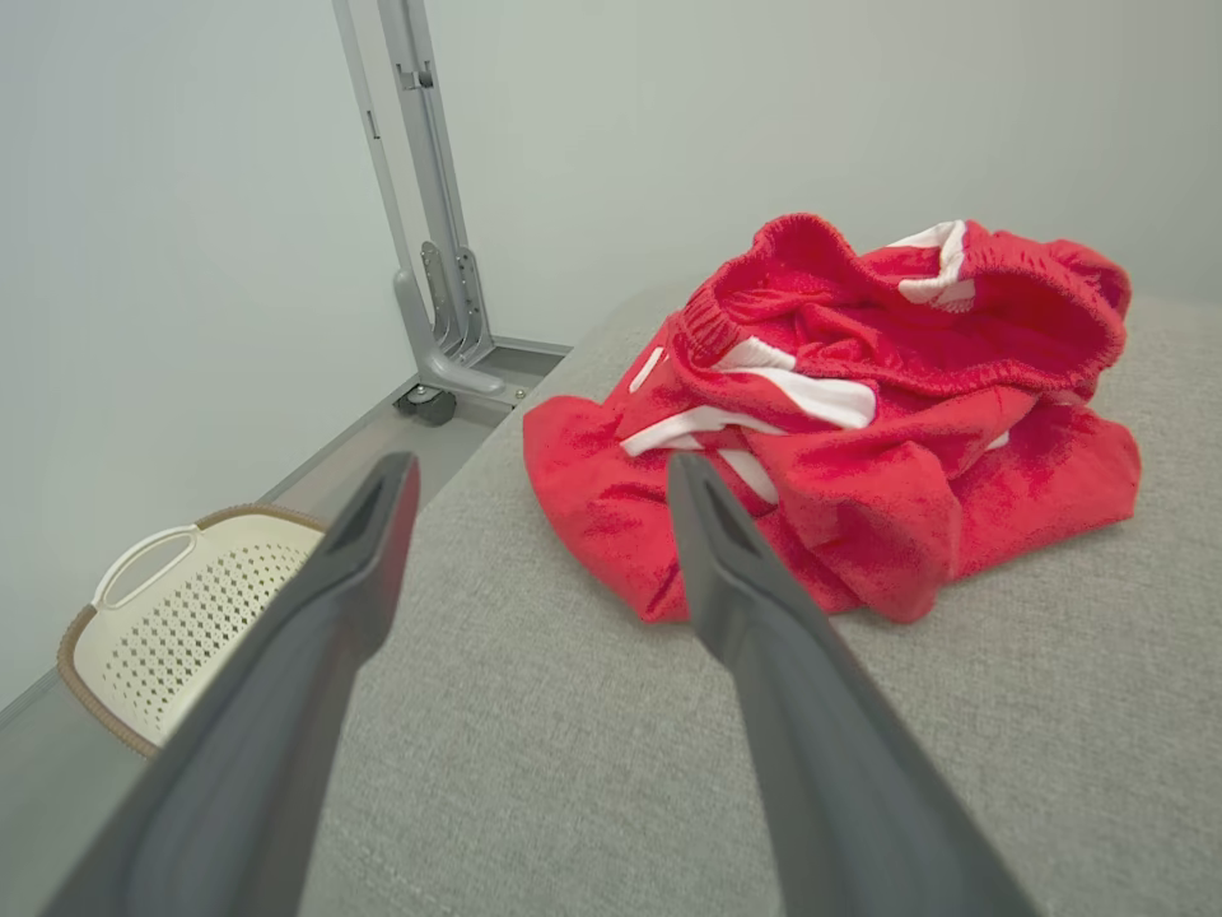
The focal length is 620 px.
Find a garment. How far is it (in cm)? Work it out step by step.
Position in the image: (871, 377)
Opposite edges: (525, 417), (1100, 417)
Apparent size = 1100 − 525 = 575 px
Actual size ≈ 23.1 cm
Depth = focal length × actual size ÷ apparent size = 620 × 23.1 ÷ 575 = 24.9 cm
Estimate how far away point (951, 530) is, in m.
0.195
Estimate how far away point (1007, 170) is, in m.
0.610
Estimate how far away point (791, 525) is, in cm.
20.8
